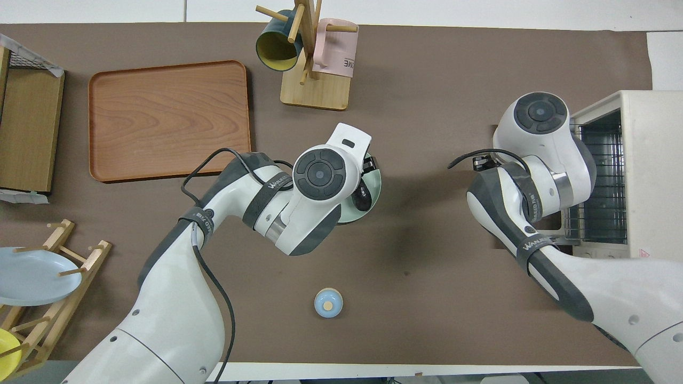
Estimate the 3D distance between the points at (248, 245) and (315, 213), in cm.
39.3
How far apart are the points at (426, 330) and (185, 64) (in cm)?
83.7
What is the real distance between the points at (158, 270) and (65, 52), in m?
0.786
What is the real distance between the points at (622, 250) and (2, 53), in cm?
124.6
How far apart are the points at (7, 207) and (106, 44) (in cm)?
44.3
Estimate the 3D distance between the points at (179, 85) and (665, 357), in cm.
96.4
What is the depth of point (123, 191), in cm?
84.5
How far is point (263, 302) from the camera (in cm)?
83.3
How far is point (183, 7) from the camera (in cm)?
88.7
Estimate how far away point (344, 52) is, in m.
0.686
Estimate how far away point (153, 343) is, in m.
0.354
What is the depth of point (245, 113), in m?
0.856
